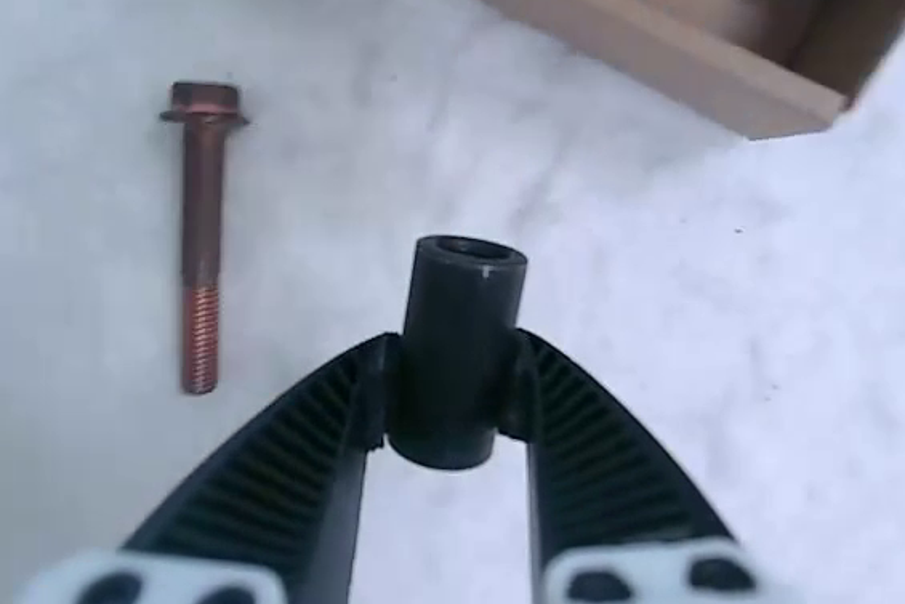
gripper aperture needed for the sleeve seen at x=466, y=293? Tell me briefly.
I'd estimate 0.018 meters.
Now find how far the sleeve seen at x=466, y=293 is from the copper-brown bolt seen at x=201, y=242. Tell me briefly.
0.085 meters or so.
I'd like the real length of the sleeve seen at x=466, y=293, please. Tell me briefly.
I'd guess 0.040 meters.
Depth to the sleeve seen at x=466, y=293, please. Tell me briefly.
Depth: 0.115 meters.
